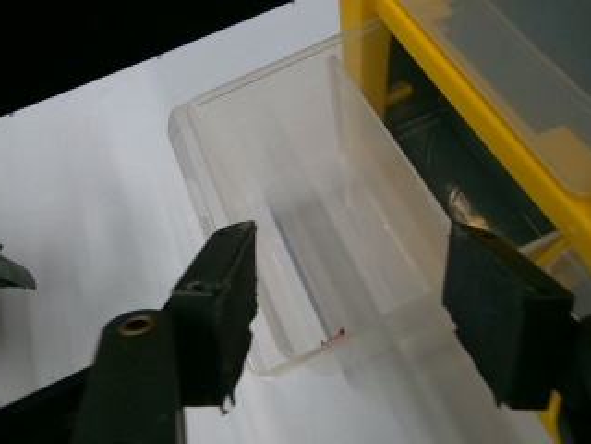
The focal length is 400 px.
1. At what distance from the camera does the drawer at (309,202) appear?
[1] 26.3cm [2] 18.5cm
1
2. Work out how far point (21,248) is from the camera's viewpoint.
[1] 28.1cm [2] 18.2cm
1
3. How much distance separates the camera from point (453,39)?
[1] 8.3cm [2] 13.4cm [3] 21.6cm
2
